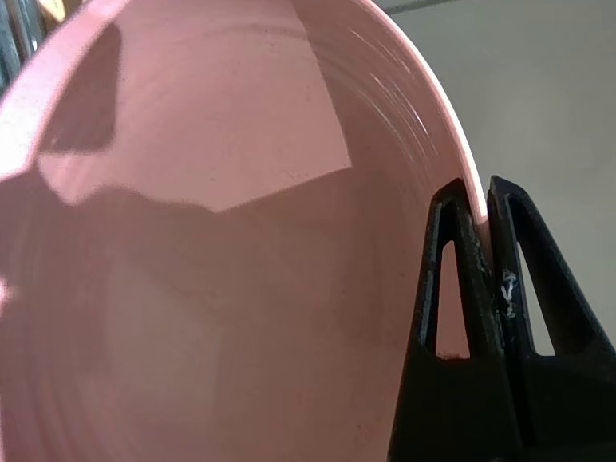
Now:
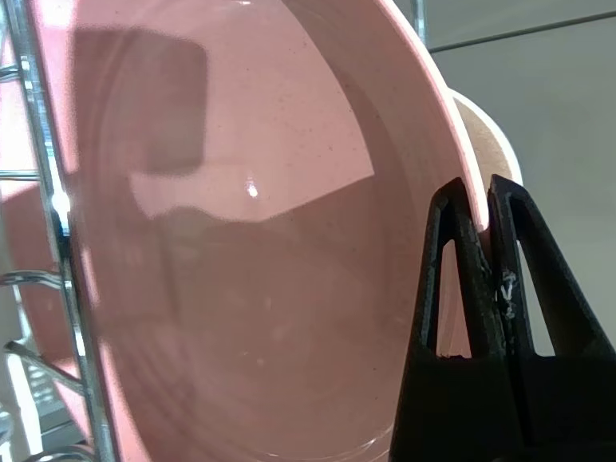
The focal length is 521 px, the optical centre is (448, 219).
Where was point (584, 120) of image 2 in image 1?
[453, 91]
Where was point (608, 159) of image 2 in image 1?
[475, 125]
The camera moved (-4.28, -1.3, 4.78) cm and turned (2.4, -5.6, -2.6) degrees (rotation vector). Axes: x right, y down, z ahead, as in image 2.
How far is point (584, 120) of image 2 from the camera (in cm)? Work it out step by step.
Same point in image 1: (453, 91)
Lens distortion: small
With the camera's turn undone = (453, 91) rotated by (-2.4, 5.6, 2.6) degrees = (509, 115)
Shift in x = 509 - 584 = -75 px
Pixels from centre = 509 - 448 = 61 px
Depth = (focal length * move right - pixels from centre * move ahead) / shift = (521 * (-4.28) - 61 * 4.78) / (-75) = (-2229.88 - 291.58) / (-75) = -2521.46 / (-75) = 33.6 cm
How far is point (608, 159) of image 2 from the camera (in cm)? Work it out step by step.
Same point in image 1: (475, 125)
Lens distortion: small
With the camera's turn undone = (475, 125) rotated by (-2.4, 5.6, 2.6) degrees = (530, 149)
Shift in x = 530 - 608 = -78 px
Pixels from centre = 530 - 448 = 82 px
Depth = (focal length * move right - pixels from centre * move ahead) / shift = (521 * (-4.28) - 82 * 4.78) / (-78) = (-2229.88 - 391.96) / (-78) = -2621.84 / (-78) = 33.6 cm
